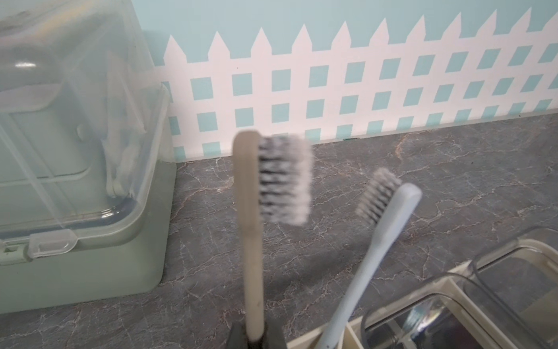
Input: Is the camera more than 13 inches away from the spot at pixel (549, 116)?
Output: yes
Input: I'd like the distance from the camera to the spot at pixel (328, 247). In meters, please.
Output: 0.299 meters
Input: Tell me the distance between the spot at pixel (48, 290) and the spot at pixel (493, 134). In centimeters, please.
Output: 63.8 centimeters
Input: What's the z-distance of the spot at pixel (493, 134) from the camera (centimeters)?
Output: 48.8 centimeters
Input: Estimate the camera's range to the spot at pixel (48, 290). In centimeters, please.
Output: 20.1 centimeters
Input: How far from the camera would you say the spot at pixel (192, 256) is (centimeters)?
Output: 28.0 centimeters
